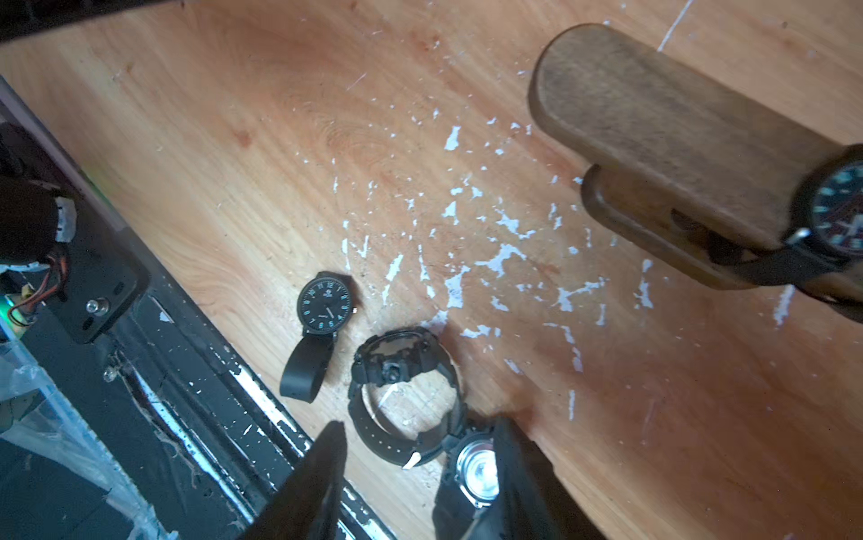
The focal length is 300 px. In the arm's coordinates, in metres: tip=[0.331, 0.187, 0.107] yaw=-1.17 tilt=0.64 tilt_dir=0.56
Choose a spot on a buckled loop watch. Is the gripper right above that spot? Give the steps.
Buckled loop watch: pixel (406, 369)
Going straight down, the gripper lands at: (441, 379)
Error right in the picture ~ -0.018 m
Error up in the picture ~ 0.008 m
Picture right, in the arm's axes = (cos(yaw), sin(yaw)) = (cos(-1.17), sin(-1.17)) = (0.390, -0.921)
Picture up, in the arm's axes = (-sin(yaw), cos(yaw)) = (0.921, 0.390)
Move = error right * picture right + error up * picture up = -0.018 * (0.390, -0.921) + 0.008 * (0.921, 0.390) = (0.000, 0.020) m
New position = tip + move = (0.331, 0.187) + (0.000, 0.020) = (0.331, 0.207) m
Length of the move = sqrt(0.000**2 + 0.020**2) = 0.02000 m
Lined up (within 0.02 m)? 0.02000 >= 0.02, so no
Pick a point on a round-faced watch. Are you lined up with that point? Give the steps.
Round-faced watch: pixel (324, 300)
Going straight down, the gripper lands at: (441, 379)
Error right in the picture ~ -0.072 m
Error up in the picture ~ 0.043 m
Picture right, in the arm's axes = (cos(yaw), sin(yaw)) = (cos(-1.17), sin(-1.17)) = (0.390, -0.921)
Picture up, in the arm's axes = (-sin(yaw), cos(yaw)) = (0.921, 0.390)
Move = error right * picture right + error up * picture up = -0.072 * (0.390, -0.921) + 0.043 * (0.921, 0.390) = (0.012, 0.083) m
New position = tip + move = (0.331, 0.187) + (0.012, 0.083) = (0.343, 0.270) m
Length of the move = sqrt(0.012**2 + 0.083**2) = 0.084 m
Lined up (within 0.02 m)? 0.084 >= 0.02, so no
